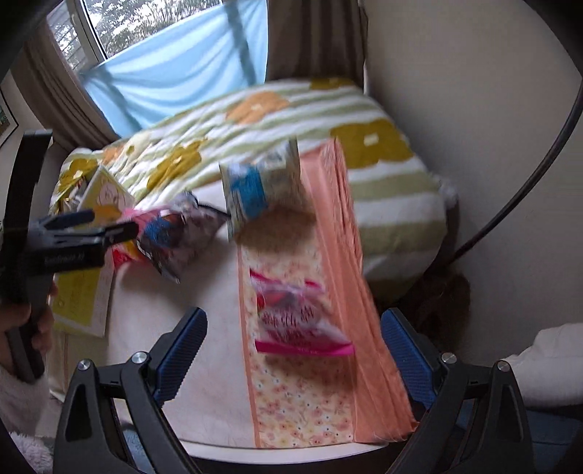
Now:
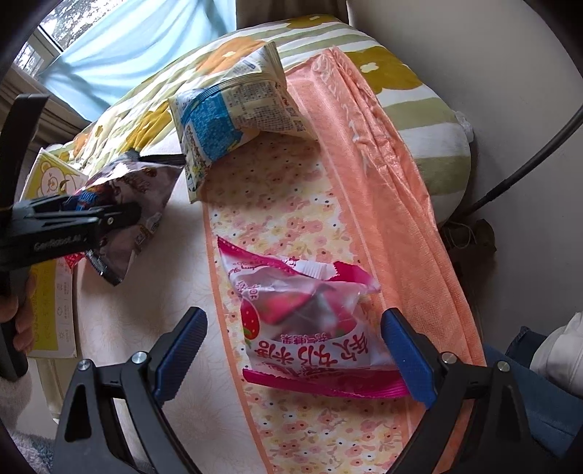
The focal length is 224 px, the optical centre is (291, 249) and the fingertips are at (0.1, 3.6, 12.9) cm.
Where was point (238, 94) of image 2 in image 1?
[270, 178]
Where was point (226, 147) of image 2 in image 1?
[259, 213]
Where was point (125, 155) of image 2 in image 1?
[184, 197]
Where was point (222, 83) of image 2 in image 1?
[261, 167]
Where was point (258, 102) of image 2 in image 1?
[281, 187]
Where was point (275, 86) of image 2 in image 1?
[293, 176]
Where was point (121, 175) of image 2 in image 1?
[189, 215]
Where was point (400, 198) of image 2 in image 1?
[348, 258]
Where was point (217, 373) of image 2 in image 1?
[233, 350]
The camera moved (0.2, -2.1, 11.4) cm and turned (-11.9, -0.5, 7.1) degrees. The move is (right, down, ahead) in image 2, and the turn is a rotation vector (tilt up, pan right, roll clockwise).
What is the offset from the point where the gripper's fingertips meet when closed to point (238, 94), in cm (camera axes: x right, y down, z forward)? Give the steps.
Same point in image 1: (270, 178)
Lens distortion: too large to triangulate
Estimated depth ≈ 13.6 cm
Right of the camera ≈ -4.0 cm
Down from the camera ≈ -11.8 cm
From the fingertips = (right, down, depth) - fingertips = (-4.0, -11.8, 13.6) - (0.1, 3.6, 12.9) = (-4.1, -15.4, 0.7) cm
Would closing now pinch that exact spot? no
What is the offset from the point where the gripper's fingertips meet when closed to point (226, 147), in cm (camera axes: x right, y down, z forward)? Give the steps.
Same point in image 1: (259, 213)
Lens distortion: too large to triangulate
Estimated depth ≈ 15.7 cm
Right of the camera ≈ -5.1 cm
Down from the camera ≈ -8.0 cm
From the fingertips = (right, down, depth) - fingertips = (-5.1, -8.0, 15.7) - (0.1, 3.6, 12.9) = (-5.2, -11.6, 2.8) cm
Would closing now pinch that exact spot? no
